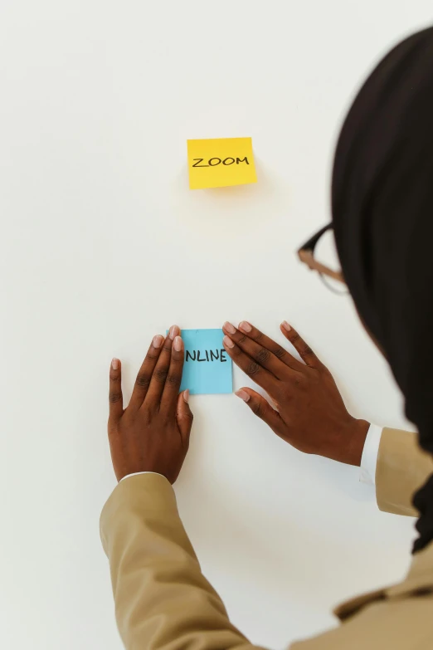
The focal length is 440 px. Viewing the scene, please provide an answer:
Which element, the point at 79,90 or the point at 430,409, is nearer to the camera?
the point at 430,409

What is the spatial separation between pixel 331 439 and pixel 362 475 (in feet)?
0.30

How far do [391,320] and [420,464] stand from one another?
445 mm

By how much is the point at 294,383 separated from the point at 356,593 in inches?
15.0

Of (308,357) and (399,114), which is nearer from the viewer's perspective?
(399,114)

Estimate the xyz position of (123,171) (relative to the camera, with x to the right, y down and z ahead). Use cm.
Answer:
(-16, -27, 76)

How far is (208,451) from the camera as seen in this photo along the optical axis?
751 mm

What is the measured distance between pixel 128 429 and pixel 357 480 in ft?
1.33

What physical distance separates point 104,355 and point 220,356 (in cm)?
20

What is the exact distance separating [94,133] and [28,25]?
0.22 meters

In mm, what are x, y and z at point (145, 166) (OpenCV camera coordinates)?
(-123, -275, 759)

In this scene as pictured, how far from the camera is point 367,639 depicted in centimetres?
34

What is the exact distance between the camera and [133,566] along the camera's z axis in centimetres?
53

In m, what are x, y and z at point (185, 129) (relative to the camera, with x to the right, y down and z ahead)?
(-0.05, -0.34, 0.76)

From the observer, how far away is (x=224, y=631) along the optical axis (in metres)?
0.46

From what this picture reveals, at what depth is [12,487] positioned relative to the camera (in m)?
0.74

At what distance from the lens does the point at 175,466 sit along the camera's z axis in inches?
28.1

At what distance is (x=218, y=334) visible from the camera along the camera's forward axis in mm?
753

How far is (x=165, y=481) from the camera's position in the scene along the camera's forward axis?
0.67 m

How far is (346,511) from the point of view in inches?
30.0

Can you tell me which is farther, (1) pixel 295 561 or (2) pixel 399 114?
(1) pixel 295 561
